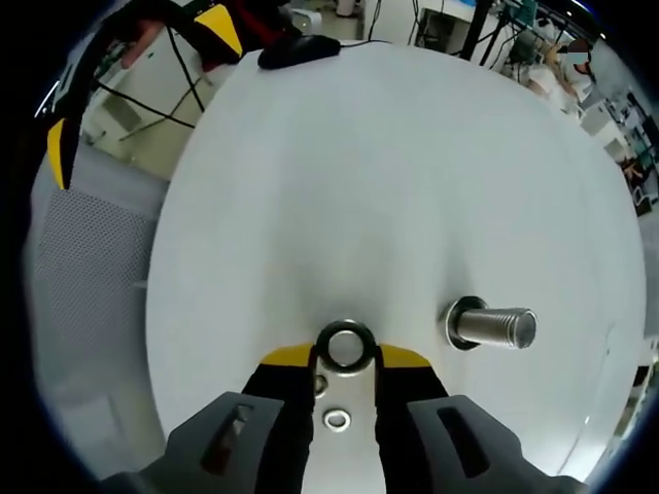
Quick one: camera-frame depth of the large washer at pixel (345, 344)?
124 mm

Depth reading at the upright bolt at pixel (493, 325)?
75 mm

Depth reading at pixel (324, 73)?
190 mm

